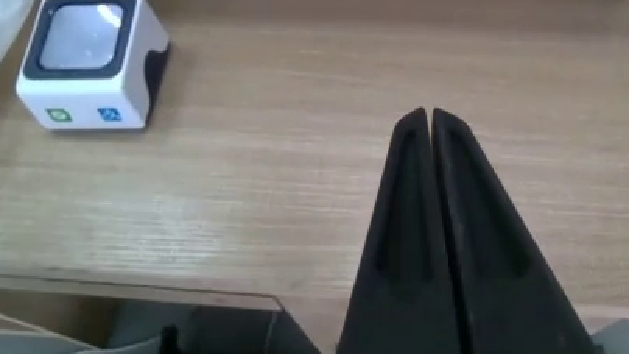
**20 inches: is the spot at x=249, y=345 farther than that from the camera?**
Yes

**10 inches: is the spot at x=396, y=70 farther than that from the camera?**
Yes

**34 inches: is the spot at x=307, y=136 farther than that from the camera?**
No

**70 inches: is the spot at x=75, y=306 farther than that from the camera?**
No

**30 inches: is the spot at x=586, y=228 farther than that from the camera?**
No

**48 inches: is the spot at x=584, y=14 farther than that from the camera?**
No

